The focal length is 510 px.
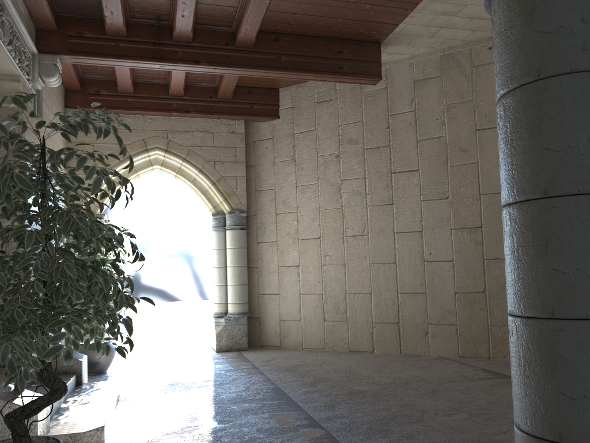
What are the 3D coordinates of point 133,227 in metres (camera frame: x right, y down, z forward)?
(-2.52, -0.28, 7.94)

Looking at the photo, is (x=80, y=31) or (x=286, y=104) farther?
(x=286, y=104)

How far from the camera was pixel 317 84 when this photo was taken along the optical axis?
633 centimetres

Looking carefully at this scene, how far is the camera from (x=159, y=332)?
8.89m

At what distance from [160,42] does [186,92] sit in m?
1.51

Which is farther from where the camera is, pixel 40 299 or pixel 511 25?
pixel 40 299

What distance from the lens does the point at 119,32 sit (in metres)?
4.60

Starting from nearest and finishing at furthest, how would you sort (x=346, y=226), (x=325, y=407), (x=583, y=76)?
(x=583, y=76) < (x=325, y=407) < (x=346, y=226)

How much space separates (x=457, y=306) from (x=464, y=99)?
7.22 ft

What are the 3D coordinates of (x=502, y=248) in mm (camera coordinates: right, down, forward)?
(2120, 37, 5210)

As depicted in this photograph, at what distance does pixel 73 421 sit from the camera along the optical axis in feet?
9.69

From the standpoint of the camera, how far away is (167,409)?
3.61m

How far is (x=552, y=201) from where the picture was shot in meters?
0.97

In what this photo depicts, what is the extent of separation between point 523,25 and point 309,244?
5309mm

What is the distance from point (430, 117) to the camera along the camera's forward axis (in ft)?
18.4

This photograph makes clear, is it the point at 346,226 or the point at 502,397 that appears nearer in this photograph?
the point at 502,397

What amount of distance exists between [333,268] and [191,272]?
2915 millimetres

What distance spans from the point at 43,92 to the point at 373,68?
3253 millimetres

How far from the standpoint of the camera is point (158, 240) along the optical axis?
8028 mm

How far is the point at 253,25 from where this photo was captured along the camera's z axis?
4.55 m

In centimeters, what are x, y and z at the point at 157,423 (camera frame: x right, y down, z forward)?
(-89, 114, 329)

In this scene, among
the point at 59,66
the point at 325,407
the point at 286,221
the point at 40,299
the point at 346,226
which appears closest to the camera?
the point at 40,299

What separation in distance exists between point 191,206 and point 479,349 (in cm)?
491
